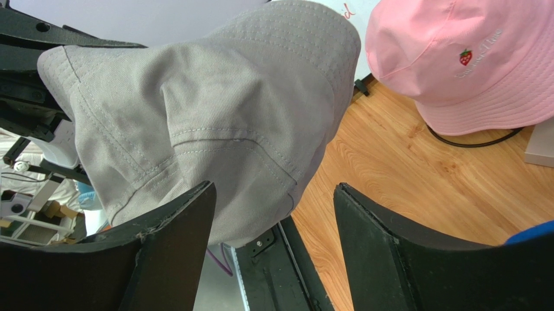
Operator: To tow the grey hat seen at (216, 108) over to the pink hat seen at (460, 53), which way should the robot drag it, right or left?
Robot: right
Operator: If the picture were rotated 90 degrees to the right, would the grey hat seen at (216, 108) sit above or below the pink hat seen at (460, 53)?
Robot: above
